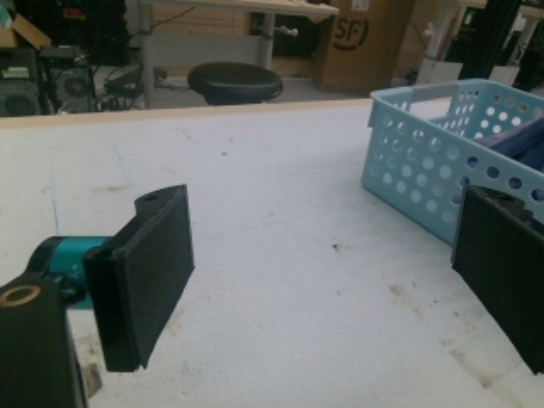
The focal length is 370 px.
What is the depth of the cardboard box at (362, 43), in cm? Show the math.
Actual span: about 54.7 cm
Endpoints: (322, 36), (398, 51)
Span in the image = sqrt((398 - 322)^2 + (51 - 36)^2) = 77 px
Depth = focal length * actual span / span in the image = 370 * 54.7 / 77 = 262.8 cm
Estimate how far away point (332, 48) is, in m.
2.465
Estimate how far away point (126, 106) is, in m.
1.866
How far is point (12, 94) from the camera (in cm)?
117.6
